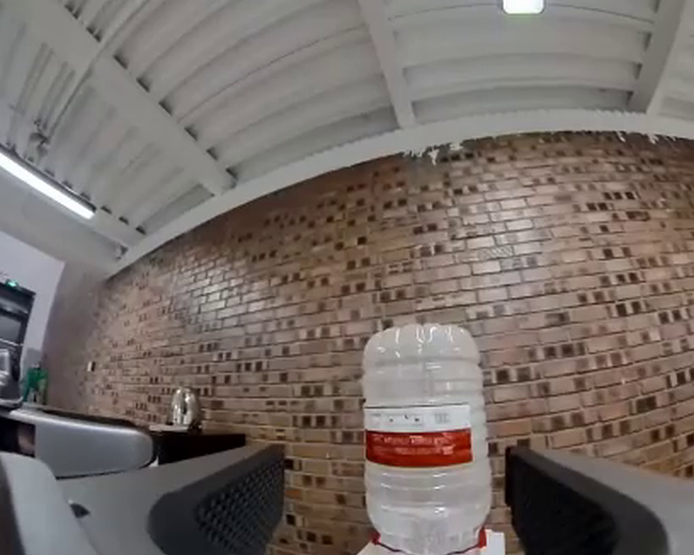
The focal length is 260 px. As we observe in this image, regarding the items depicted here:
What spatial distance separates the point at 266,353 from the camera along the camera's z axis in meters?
1.167

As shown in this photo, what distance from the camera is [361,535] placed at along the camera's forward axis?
660 mm

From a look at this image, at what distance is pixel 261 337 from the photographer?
1.219 metres

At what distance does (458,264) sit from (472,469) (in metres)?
0.793

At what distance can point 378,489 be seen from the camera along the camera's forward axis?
0.348 metres

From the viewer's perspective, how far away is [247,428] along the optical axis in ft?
3.425

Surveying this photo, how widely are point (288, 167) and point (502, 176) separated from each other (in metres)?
1.355

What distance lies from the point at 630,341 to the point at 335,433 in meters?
1.171

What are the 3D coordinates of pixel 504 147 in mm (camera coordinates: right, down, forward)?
(787, -720, 1142)

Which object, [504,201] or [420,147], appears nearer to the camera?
[504,201]

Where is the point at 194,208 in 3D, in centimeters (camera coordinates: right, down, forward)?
(-132.1, -61.3, 214.5)

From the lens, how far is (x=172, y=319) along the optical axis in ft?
5.317

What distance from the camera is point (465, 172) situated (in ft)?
3.803

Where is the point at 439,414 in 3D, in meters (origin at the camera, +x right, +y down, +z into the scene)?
(0.142, 0.216, 0.349)

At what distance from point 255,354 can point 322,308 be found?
402 mm

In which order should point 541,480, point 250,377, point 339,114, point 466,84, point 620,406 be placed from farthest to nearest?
point 339,114, point 466,84, point 250,377, point 620,406, point 541,480

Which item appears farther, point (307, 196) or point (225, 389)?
point (307, 196)

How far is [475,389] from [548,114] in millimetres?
1688

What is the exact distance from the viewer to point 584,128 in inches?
39.21

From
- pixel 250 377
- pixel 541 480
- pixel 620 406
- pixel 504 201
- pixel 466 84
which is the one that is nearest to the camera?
pixel 541 480

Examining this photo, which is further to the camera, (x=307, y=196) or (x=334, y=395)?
(x=307, y=196)

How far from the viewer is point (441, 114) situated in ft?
5.095

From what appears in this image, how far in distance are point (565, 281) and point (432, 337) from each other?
0.753m
